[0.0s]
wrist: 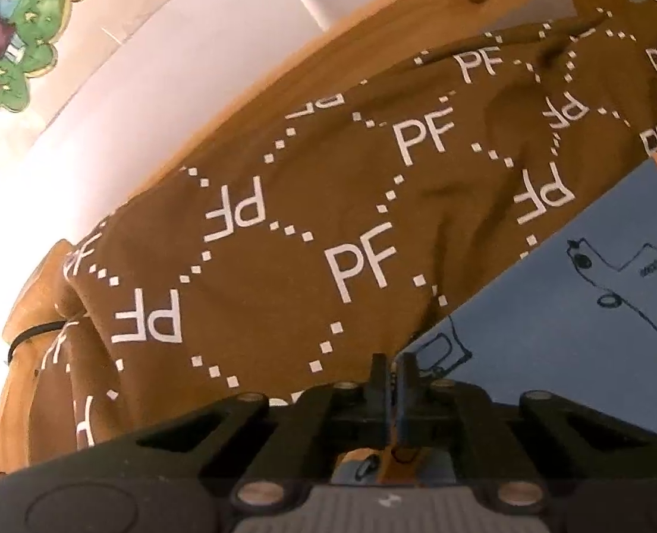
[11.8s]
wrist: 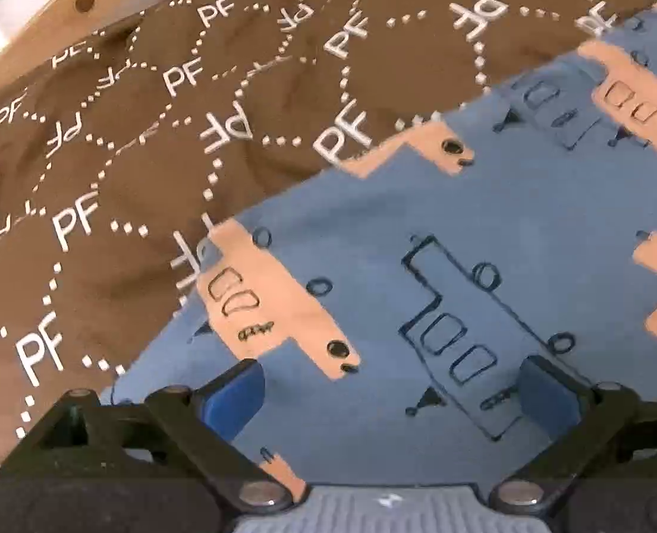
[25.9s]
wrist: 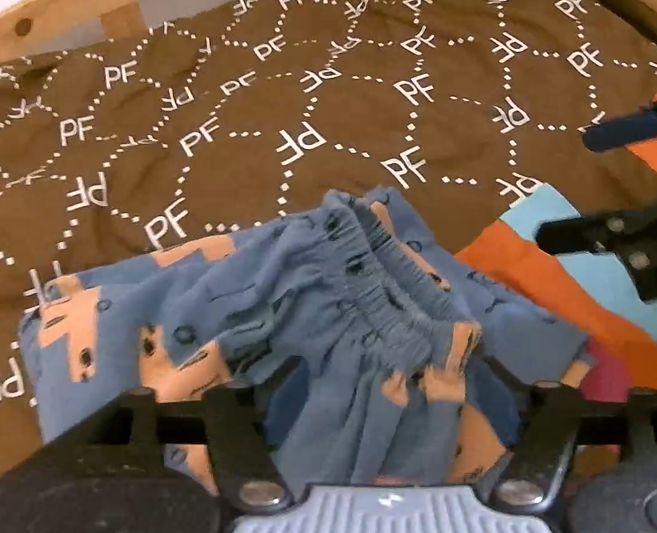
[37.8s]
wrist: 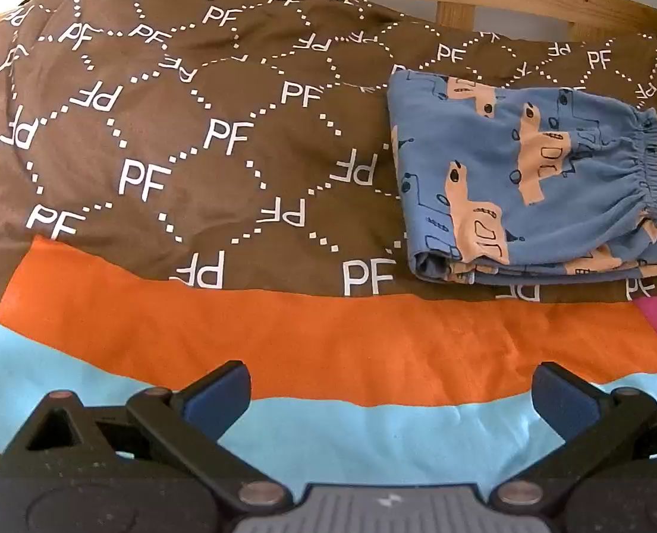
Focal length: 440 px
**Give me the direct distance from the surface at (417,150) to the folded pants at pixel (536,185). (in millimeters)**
88 mm

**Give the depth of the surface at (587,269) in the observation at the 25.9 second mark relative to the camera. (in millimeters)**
228 mm

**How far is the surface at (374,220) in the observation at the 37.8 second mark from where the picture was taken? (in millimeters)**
293 mm

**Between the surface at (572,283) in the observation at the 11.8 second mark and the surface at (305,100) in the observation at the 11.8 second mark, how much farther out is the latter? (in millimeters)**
93 mm

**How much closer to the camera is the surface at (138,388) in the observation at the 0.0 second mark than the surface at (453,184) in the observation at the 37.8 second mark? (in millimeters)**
108 mm

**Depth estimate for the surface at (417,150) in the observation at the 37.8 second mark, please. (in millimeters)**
274 mm

